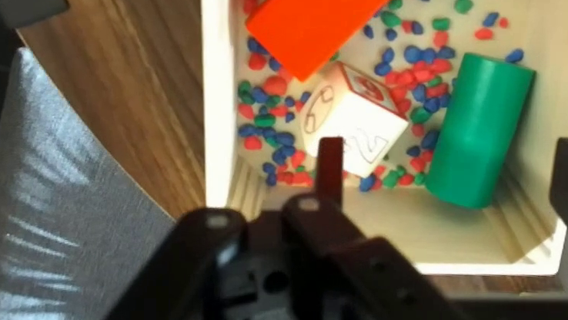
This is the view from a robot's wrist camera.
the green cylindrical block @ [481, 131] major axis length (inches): 2.5
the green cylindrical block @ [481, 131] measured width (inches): 1.1
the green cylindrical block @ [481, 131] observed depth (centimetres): 23.1
